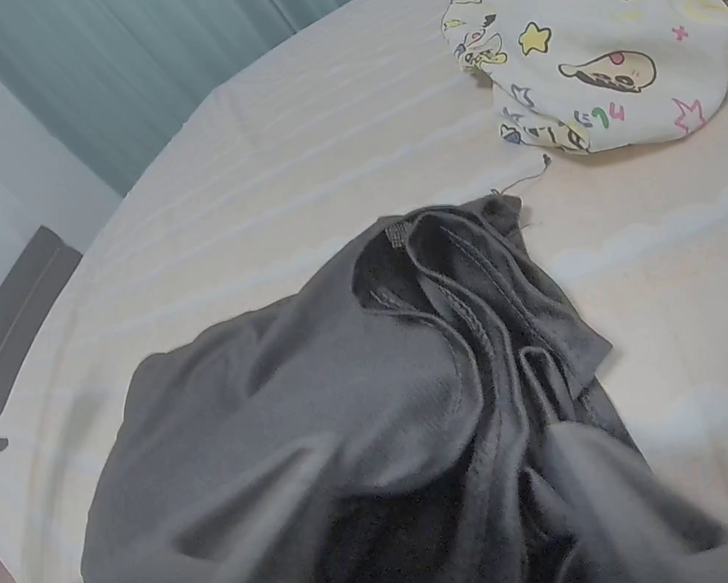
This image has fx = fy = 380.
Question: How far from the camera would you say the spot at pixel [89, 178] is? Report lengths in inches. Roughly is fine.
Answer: Close to 84 inches.

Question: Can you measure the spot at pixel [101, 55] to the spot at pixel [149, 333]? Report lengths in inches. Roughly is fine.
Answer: About 77 inches apart.

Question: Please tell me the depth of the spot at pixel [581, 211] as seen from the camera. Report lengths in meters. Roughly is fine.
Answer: About 0.16 meters from the camera.

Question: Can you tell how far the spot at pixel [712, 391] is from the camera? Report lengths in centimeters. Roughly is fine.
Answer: Roughly 10 centimeters.

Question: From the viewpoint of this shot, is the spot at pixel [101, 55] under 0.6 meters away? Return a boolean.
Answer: false

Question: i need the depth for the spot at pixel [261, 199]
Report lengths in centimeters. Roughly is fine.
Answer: About 39 centimeters.

